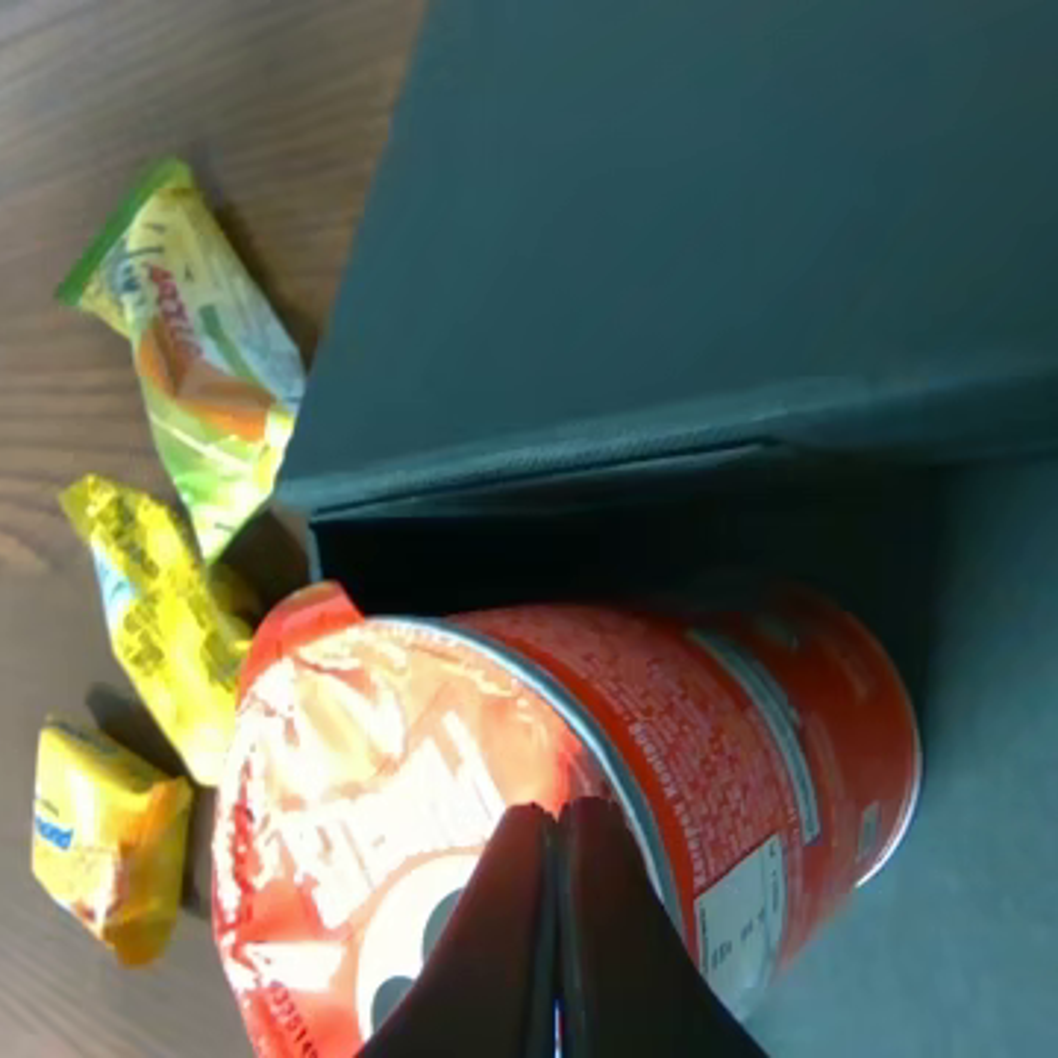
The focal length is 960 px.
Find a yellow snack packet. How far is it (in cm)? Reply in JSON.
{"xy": [113, 806], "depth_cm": 28.4}
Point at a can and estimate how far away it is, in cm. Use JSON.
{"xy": [712, 706], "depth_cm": 11.9}
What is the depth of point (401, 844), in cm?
11.1
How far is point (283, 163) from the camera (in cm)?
26.8
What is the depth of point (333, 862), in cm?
11.6
